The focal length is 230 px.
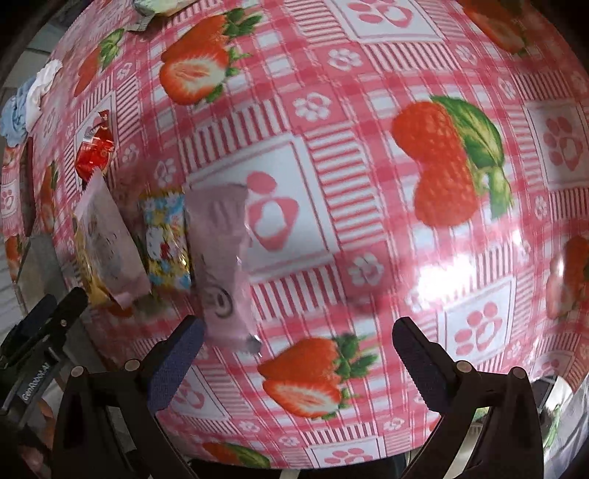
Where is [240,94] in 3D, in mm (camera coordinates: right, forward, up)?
(-33, 109, 93)

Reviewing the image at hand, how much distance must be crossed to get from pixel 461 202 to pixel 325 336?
117 millimetres

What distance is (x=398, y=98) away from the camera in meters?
0.10

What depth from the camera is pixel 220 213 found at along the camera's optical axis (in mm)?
126

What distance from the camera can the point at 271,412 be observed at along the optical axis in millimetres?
159

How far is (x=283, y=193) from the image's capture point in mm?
119

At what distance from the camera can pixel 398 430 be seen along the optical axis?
0.15 metres

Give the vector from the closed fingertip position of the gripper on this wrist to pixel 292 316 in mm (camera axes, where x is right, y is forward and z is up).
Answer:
(-4, 5, -3)

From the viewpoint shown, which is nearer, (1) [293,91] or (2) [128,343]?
(1) [293,91]

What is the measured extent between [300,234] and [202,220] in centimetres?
6.0

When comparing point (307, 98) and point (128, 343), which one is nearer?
point (307, 98)

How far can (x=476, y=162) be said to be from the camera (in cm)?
9.7

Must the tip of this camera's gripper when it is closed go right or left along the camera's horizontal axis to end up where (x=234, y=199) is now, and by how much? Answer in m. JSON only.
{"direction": "left", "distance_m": 0.036}

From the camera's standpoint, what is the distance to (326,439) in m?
0.16

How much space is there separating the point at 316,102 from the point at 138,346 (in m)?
0.24

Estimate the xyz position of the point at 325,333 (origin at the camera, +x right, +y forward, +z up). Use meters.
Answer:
(0.018, 0.134, -0.051)

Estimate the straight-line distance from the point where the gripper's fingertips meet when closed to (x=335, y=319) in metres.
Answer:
0.02

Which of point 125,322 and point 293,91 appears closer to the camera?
point 293,91

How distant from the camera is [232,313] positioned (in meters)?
0.14

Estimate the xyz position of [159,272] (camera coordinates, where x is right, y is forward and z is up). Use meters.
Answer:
(-0.097, 0.140, -0.015)

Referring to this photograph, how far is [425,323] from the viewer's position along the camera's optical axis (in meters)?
0.12

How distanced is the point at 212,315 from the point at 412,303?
0.426 feet

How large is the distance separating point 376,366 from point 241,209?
0.440 ft

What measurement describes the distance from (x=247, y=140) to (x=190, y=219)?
5.9 centimetres

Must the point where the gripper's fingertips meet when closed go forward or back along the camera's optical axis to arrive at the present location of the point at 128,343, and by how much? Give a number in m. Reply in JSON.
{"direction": "forward", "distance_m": 0.037}
